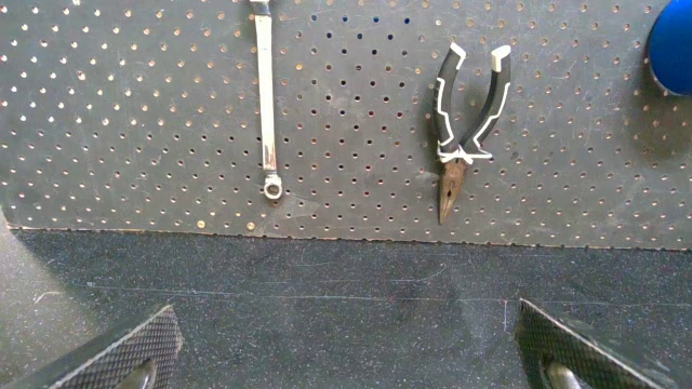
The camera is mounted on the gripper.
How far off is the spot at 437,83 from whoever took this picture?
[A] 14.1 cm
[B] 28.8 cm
B

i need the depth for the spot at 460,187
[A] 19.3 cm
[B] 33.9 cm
B

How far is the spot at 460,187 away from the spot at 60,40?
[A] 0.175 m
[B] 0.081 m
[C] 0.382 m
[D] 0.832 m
C

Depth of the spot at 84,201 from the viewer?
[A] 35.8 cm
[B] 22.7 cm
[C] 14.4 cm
A

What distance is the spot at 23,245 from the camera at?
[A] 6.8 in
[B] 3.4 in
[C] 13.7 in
C

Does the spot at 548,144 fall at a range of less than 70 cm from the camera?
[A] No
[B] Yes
B

